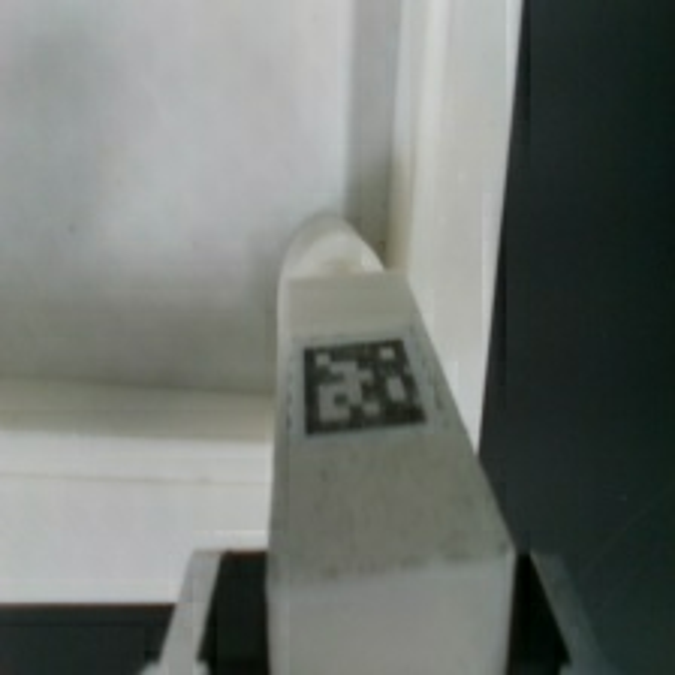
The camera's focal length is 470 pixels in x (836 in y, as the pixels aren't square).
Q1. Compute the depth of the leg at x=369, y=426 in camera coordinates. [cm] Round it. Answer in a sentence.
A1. The estimated depth of the leg at x=369, y=426 from the camera is 8 centimeters.

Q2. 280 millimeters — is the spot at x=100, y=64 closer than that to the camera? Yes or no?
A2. yes

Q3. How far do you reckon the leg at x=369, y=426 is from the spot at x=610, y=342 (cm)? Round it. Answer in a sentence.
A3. The spot at x=610, y=342 lies at a distance from the leg at x=369, y=426 of about 15 centimeters.

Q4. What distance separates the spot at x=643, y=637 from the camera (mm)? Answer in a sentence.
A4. From the viewpoint of this photo, the spot at x=643, y=637 is 212 millimeters away.

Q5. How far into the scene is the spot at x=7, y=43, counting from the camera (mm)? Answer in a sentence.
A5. The spot at x=7, y=43 has a depth from the camera of 128 millimeters.

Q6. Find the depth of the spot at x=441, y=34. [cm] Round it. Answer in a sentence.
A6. Looking through the camera, the spot at x=441, y=34 is about 13 centimeters away.

